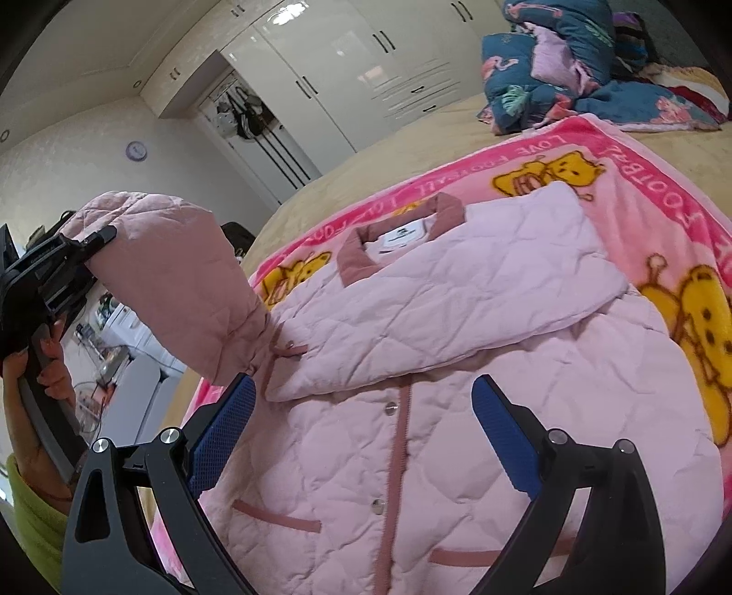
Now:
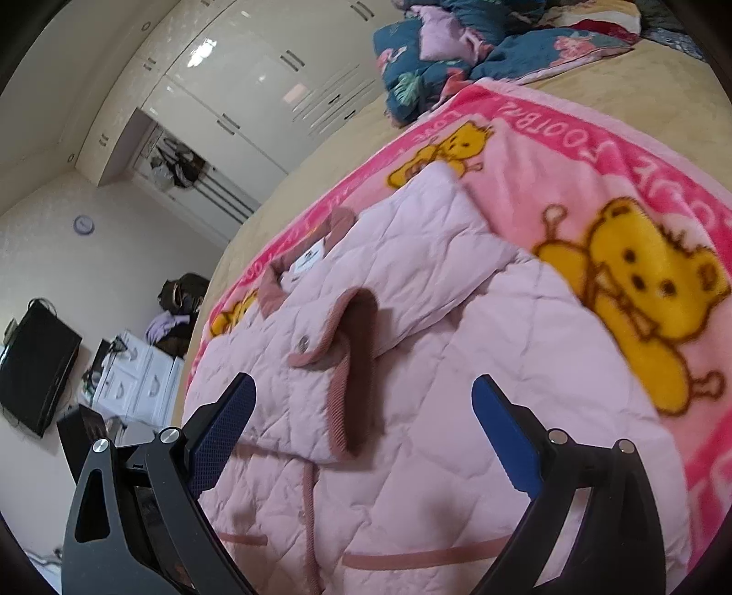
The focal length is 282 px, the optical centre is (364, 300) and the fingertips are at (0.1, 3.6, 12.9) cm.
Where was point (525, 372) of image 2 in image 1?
[639, 387]
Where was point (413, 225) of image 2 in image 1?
[548, 234]
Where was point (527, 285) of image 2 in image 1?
[641, 315]
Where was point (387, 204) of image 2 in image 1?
[516, 207]
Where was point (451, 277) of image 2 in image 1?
[584, 291]
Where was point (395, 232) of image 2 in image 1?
[530, 235]
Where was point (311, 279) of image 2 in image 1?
[420, 255]
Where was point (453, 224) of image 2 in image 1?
[585, 244]
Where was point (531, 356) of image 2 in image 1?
[643, 375]
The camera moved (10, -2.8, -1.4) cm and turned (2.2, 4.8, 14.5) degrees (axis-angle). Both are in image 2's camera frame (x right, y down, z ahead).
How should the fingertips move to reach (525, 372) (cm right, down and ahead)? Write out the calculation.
In image 1: (639, 387)
Lens distortion: too large to triangulate
Estimated depth ≈ 15.2 cm
Right of the camera ≈ 10.1 cm
Down from the camera ≈ 4.5 cm
From the fingertips = (right, down, depth) - fingertips = (10.1, 4.5, 15.2) - (0.1, 3.6, 12.9) = (10.0, 0.9, 2.3) cm
Would the fingertips close on that exact spot? no
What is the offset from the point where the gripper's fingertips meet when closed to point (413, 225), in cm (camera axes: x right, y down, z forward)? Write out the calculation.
In image 1: (548, 234)
Lens distortion: too large to triangulate
Estimated depth ≈ 28.3 cm
Right of the camera ≈ 5.2 cm
Down from the camera ≈ -7.8 cm
From the fingertips = (right, down, depth) - fingertips = (5.2, -7.8, 28.3) - (0.1, 3.6, 12.9) = (5.1, -11.4, 15.4) cm
Would the fingertips close on that exact spot? no
